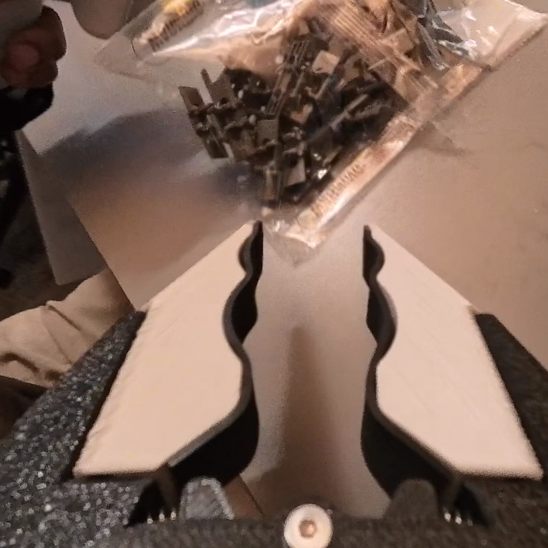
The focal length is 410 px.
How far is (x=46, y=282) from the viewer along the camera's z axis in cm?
131.9

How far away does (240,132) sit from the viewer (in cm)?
19.2

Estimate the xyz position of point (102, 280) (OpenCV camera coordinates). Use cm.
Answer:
(-15.3, 0.4, 39.7)

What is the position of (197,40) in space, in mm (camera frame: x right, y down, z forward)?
(-32, -105, 187)

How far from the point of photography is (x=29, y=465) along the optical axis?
0.222 feet

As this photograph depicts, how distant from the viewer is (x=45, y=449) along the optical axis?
70 millimetres

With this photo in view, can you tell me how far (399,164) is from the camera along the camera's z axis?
191 millimetres

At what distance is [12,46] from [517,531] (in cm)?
27.8

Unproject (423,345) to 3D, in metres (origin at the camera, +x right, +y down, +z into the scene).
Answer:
(0.031, 0.015, 0.082)

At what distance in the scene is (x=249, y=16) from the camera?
18.6 centimetres

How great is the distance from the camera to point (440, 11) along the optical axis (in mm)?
214

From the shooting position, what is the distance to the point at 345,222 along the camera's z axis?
0.18 m

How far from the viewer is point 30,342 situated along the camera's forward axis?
0.38 m

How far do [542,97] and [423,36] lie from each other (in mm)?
67
